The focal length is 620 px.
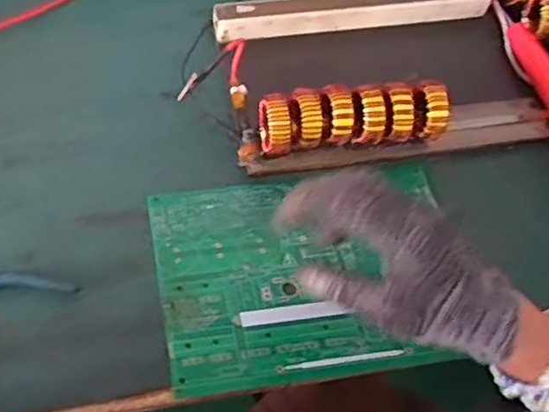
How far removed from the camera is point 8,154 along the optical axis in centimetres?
54.6

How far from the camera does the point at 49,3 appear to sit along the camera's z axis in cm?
65.0

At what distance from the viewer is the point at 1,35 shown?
613 mm

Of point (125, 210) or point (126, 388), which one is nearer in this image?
point (126, 388)

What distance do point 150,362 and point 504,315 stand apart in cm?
24.8

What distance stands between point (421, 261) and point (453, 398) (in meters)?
0.306

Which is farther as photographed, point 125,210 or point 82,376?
point 125,210

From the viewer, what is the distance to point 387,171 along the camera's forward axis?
59.2 cm

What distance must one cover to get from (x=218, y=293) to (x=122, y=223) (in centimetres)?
10.7

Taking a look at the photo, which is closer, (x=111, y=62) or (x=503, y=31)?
(x=111, y=62)

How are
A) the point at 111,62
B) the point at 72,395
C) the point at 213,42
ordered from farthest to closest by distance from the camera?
the point at 213,42, the point at 111,62, the point at 72,395

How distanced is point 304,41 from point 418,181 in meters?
0.212

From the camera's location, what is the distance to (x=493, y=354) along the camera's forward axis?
1.199 ft

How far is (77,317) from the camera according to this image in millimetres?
464

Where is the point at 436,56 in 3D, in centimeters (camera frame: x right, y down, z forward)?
(17.2, -16.1, 70.2)

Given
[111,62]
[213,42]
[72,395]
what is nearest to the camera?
[72,395]

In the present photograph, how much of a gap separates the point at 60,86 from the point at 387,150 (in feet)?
1.046

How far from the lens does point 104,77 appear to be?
0.589 metres

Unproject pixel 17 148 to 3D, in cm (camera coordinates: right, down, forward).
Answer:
(-23.9, -5.4, 54.9)

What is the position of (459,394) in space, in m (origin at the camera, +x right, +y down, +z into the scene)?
(0.171, 0.178, 0.602)

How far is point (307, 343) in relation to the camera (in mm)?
484

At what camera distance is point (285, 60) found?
2.288ft

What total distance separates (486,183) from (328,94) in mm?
153
